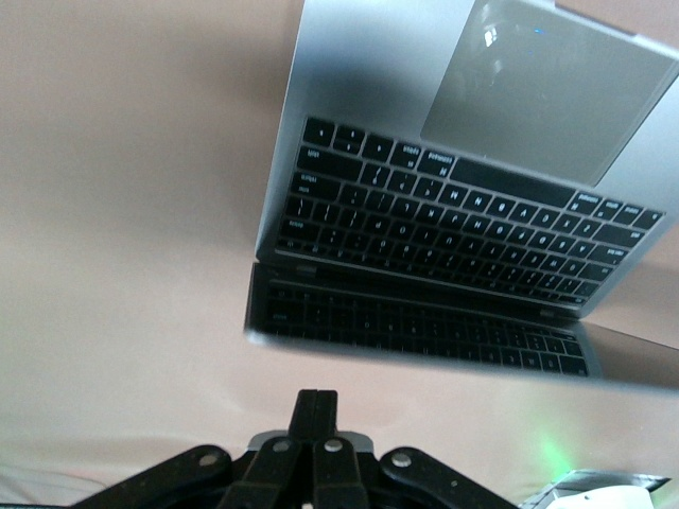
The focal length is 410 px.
3D distance between the trackpad near x=547, y=90 and pixel x=86, y=296 = 0.37 meters
closer: pixel x=267, y=310 or the trackpad near x=547, y=90 = the trackpad near x=547, y=90
foreground pick, pixel x=569, y=174 vs pixel x=86, y=296 = pixel x=569, y=174
distance to pixel x=622, y=60 minus distance to pixel x=257, y=472 = 0.13 meters
pixel x=523, y=346 depth value = 0.34 meters
pixel x=620, y=23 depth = 0.23 meters
